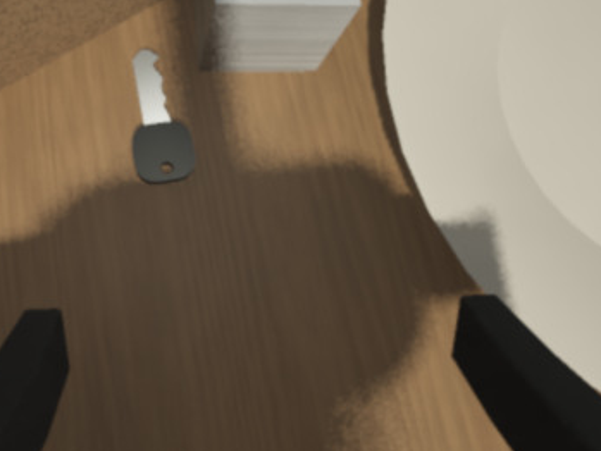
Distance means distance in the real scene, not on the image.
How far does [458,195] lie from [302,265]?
5.1cm

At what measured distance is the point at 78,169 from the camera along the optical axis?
0.536ft

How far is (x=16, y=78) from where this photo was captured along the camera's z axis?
0.525ft

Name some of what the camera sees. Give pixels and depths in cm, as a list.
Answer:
- key (159, 129): 16.9 cm

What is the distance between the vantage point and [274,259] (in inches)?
6.90

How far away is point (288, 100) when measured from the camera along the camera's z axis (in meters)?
0.19

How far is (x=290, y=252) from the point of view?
0.581 ft

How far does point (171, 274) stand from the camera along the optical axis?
0.544ft

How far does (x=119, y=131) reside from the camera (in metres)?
0.17

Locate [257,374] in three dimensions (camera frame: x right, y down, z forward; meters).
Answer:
(-0.013, 0.042, 0.168)

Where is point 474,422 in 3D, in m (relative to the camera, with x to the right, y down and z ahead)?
(0.050, 0.057, 0.184)

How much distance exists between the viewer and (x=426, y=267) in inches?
7.42
